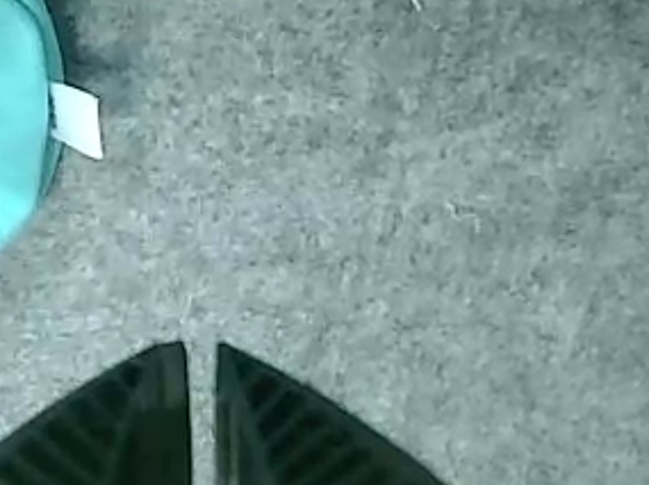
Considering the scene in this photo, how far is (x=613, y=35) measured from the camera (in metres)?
0.21

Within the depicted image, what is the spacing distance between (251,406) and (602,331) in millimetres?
132

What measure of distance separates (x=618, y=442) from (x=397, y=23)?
0.11 meters

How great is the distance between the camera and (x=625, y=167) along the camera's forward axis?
0.22m

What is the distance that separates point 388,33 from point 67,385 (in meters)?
0.11

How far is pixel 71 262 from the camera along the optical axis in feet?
0.75

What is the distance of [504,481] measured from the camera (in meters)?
0.25

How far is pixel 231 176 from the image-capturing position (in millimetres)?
222

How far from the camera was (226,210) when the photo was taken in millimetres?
224

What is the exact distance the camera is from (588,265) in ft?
0.75

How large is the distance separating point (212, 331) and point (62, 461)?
0.411 ft

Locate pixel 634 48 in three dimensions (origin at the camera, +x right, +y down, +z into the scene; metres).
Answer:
(0.063, -0.040, 0.214)

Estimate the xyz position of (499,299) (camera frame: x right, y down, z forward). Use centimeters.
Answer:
(3.9, 1.2, 23.2)

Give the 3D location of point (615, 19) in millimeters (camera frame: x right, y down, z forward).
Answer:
(59, -45, 213)

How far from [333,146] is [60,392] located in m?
0.09

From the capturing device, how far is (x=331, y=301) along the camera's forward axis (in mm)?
231

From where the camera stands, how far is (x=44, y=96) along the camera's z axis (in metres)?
0.20

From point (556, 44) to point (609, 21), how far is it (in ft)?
0.04
